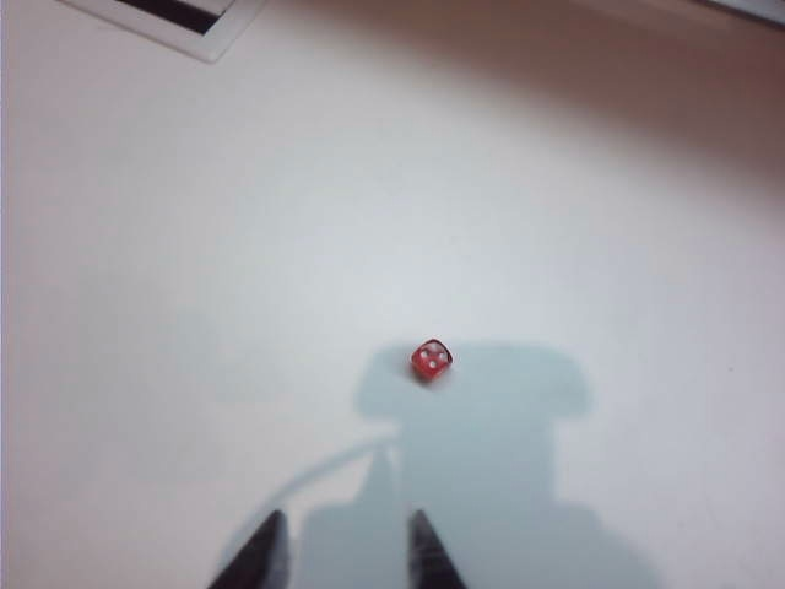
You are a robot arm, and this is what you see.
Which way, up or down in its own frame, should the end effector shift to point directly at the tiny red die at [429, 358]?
down
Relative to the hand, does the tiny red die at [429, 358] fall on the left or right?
right
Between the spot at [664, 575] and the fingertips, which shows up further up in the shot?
the fingertips
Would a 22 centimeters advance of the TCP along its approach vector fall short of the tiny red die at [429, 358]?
no
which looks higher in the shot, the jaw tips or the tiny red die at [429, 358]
the tiny red die at [429, 358]
